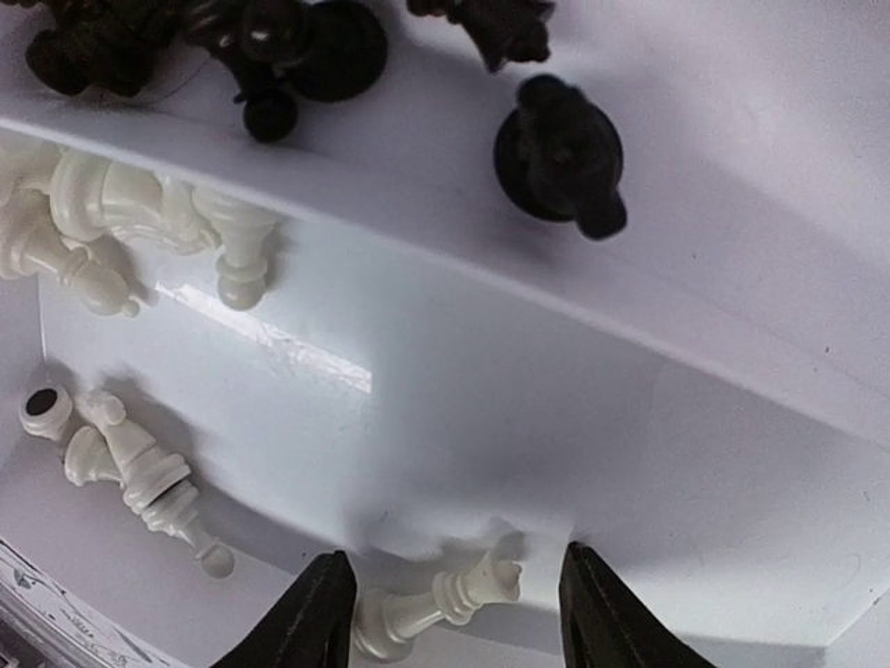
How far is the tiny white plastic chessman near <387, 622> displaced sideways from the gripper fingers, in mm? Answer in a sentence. Relative to the jaws, the side-to-side position of the tiny white plastic chessman near <387, 622> is 15 mm left.
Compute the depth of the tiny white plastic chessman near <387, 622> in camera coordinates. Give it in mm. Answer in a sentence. Measured from the camera, the tiny white plastic chessman near <387, 622> is 92 mm away.
